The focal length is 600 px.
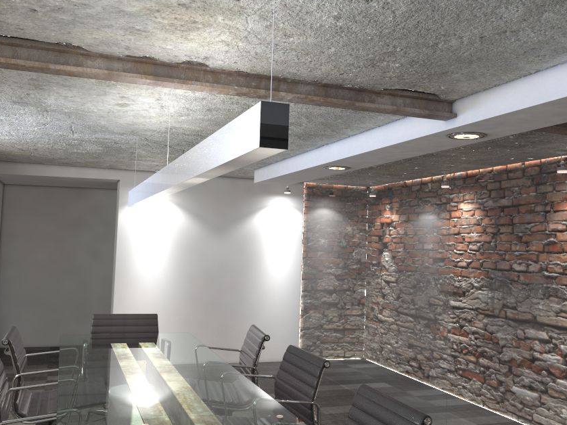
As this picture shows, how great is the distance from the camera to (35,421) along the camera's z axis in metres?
3.24

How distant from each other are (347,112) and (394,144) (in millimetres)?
401

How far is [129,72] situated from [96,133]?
1979 millimetres

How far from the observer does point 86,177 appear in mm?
6461

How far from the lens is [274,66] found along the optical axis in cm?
254

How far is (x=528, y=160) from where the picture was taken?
377 centimetres

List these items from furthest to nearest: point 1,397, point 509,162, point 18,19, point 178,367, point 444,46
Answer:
point 509,162
point 178,367
point 1,397
point 444,46
point 18,19

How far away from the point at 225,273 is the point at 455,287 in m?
3.19

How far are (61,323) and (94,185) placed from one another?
1822 millimetres

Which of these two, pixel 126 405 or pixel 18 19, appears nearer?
pixel 18 19

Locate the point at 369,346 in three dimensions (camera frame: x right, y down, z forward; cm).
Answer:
(79, 125, 560)

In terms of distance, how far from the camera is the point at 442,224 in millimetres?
4608

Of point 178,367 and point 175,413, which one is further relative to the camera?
point 178,367

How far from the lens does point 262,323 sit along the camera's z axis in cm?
708

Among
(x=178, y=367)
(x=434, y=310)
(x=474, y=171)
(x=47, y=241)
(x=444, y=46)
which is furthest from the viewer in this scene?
(x=47, y=241)

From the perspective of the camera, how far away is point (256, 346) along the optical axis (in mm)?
3756

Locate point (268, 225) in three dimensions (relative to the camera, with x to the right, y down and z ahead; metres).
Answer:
(-0.17, 0.16, 7.16)

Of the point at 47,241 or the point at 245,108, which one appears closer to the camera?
the point at 245,108

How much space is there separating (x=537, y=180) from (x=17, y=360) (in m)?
3.20

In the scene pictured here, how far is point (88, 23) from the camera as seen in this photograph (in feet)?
6.87

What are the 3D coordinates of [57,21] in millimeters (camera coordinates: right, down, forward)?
(-794, -671, 2088)

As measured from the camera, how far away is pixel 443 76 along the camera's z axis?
8.58 feet

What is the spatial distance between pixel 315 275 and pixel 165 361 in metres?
3.58
